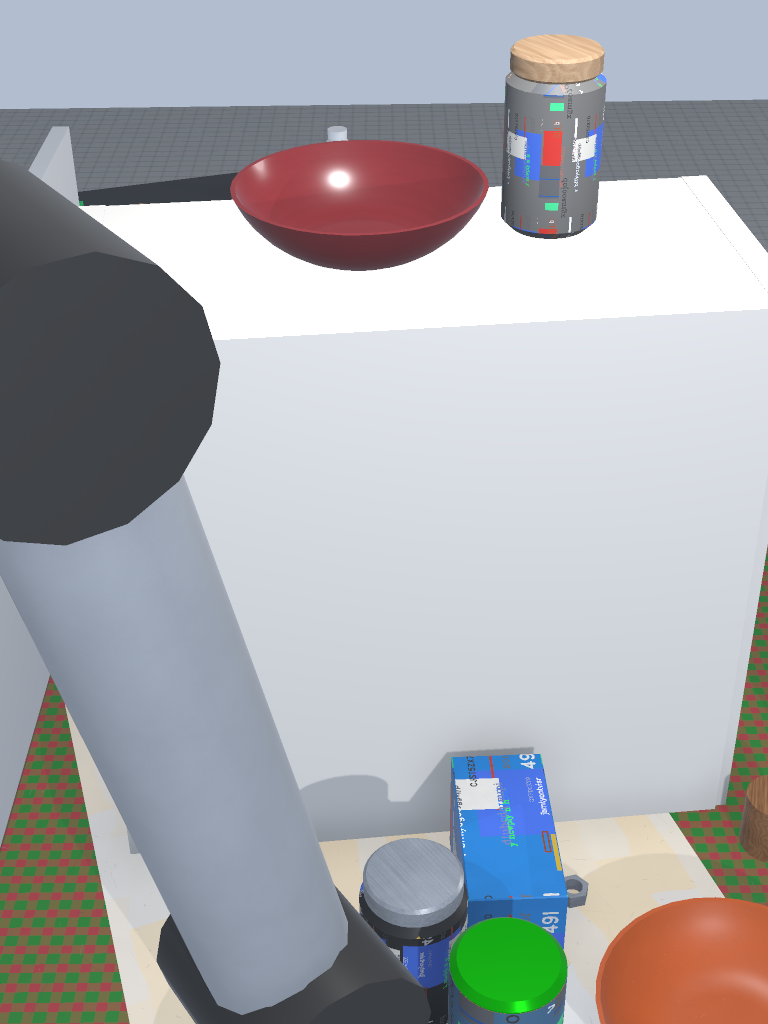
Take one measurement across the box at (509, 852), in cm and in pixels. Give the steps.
Real size ≈ 6.5 cm
Edges: (460, 862), (557, 844)
Apparent size = √((557 - 460)² + (862 - 844)²) = 99 px
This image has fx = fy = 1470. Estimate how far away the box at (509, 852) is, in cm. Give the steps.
Distance from the camera = focal length × real size / apparent size = 1470 × 6.5 / 99 = 96.5 cm
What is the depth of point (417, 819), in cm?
105.2
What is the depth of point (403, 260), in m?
0.88
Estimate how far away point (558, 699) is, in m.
1.00
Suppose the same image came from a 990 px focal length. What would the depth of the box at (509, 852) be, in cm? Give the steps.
Distance from the camera = focal length × real size / apparent size = 990 × 6.5 / 99 = 65.0 cm
